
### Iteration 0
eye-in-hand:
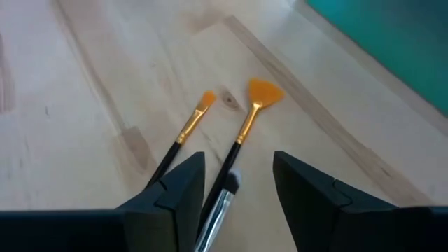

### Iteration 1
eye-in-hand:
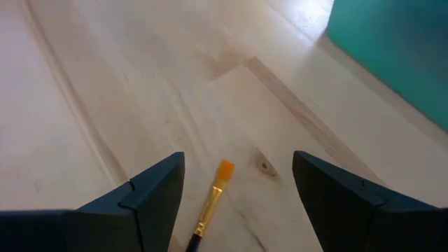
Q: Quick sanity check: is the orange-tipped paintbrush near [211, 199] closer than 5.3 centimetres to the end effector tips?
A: Yes
